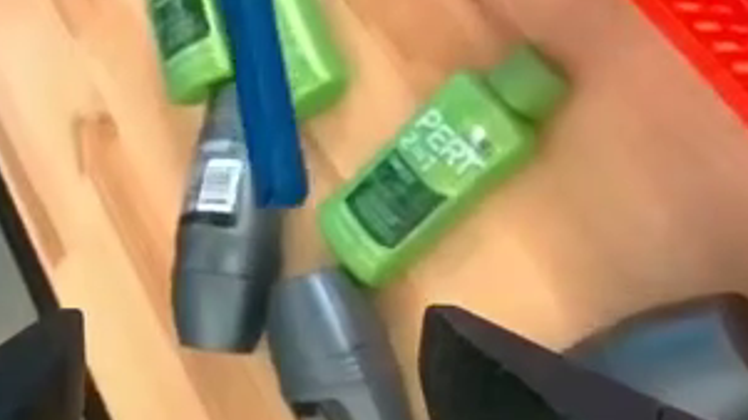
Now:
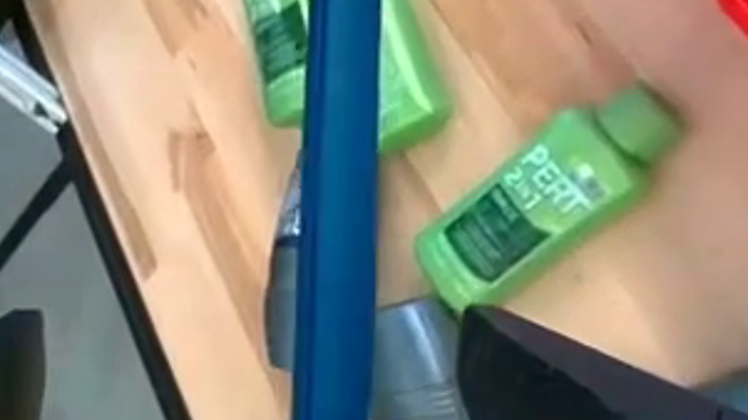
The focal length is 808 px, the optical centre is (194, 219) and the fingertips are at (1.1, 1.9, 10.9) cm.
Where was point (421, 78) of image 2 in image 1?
[318, 47]
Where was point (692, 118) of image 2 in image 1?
[575, 73]
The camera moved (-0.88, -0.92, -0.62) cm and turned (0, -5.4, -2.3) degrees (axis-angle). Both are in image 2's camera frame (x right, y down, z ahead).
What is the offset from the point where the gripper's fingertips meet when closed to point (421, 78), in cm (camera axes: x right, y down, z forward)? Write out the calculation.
Match in image 1: (318, 47)
Lens distortion: small
Without the rotation = (318, 47) rotated by (0, 5.4, 2.3) degrees = (404, 50)
Shift in y = 50 - 78 = -28 px
Pixels from centre = 50 - 219 = -169 px
Depth = (focal length * move down - pixels from centre * move ahead) / shift = (808 * (-0.92) - (-169) * (-0.62)) / (-28) = (-743.36 - 104.78) / (-28) = -848.14 / (-28) = 30.3 cm
Right of the camera = (x - centre x) * depth / focal length = (421 - 194) * 30.3 / 808 = 8.5 cm
Down from the camera = (y - centre y) * depth / focal length = (78 - 219) * 30.3 / 808 = -5.3 cm
Offset = (right, down, depth) - fingertips = (8.5, -5.3, 30.3) - (1.1, 1.9, 10.9) = (7.4, -7.2, 19.4) cm
Between the fingers? no
